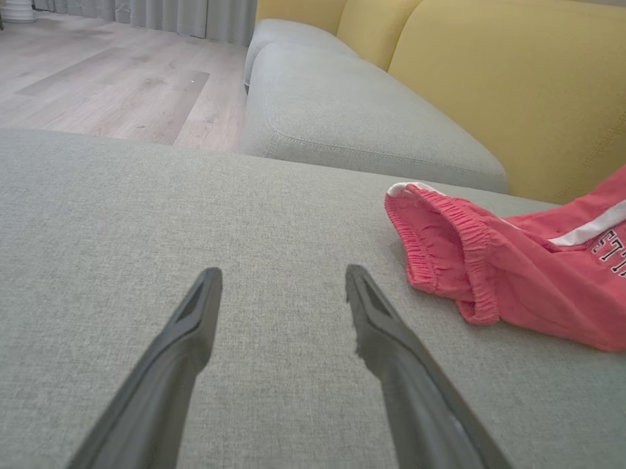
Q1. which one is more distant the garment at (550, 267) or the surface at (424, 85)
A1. surface at (424, 85)

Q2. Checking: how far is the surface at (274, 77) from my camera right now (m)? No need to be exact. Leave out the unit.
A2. 0.88

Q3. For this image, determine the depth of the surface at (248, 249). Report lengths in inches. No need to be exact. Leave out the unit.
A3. 9

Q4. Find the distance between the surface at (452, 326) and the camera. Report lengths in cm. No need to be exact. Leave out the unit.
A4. 23

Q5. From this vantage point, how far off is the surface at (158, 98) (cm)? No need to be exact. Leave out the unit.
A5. 155

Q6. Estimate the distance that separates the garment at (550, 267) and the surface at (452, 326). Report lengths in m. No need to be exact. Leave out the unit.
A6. 0.08

